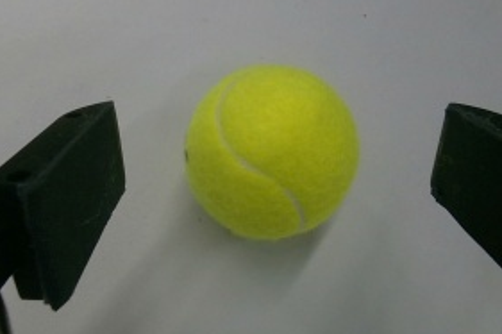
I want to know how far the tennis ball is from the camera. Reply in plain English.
The tennis ball sits about 12.3 cm away.
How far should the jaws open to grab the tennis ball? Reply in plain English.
Maybe 6.1 cm.
